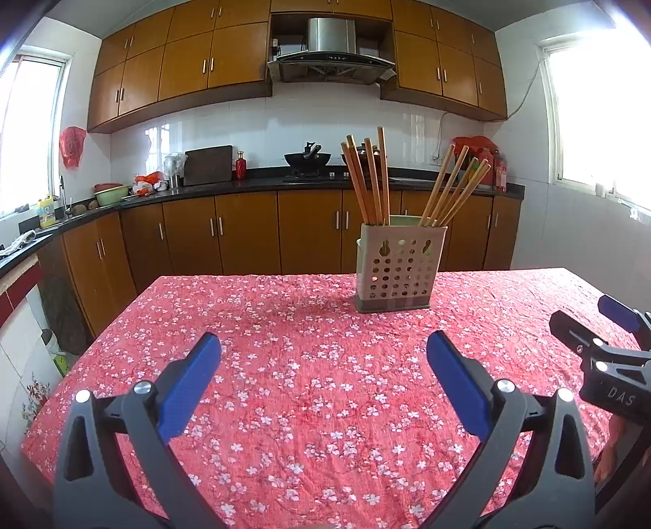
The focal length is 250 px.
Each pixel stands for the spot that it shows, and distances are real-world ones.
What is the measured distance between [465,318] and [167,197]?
5.279 ft

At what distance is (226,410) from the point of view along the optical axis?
0.686ft

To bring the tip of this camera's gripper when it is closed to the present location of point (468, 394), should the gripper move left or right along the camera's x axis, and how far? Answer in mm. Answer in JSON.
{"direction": "right", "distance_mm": 50}

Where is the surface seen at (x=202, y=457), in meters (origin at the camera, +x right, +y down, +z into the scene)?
(-0.108, 0.170, 0.152)

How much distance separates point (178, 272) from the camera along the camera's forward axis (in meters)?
1.471

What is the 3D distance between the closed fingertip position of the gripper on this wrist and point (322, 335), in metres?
0.214

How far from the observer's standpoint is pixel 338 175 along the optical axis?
1.539 metres

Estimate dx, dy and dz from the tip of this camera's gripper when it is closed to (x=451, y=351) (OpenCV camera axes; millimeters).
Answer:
(51, 0, -43)

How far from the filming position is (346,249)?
155.4 cm

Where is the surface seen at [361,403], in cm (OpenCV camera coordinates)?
(3.7, 14.1, 22.6)

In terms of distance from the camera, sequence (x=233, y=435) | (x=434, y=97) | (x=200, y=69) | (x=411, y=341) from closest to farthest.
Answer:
(x=233, y=435) → (x=411, y=341) → (x=200, y=69) → (x=434, y=97)

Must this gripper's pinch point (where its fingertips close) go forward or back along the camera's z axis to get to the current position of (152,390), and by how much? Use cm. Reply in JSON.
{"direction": "back", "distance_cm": 7.0}

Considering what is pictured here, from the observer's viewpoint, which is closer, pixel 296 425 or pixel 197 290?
pixel 296 425

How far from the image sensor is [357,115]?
68.89 inches

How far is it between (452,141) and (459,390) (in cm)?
244.4

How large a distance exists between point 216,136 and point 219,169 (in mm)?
303

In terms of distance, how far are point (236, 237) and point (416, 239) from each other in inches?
50.66

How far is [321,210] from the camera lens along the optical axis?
4.735 feet

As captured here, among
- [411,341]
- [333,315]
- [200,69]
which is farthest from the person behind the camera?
[200,69]

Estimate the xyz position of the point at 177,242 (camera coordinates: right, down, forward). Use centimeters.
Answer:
(-94.1, -14.7, 139.6)

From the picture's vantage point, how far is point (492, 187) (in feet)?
5.404

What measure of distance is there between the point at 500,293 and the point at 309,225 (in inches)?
46.06

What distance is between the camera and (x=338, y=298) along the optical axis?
0.429 metres

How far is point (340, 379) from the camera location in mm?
260

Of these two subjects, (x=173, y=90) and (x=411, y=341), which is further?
(x=173, y=90)

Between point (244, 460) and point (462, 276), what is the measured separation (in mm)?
544

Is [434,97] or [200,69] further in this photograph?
[434,97]
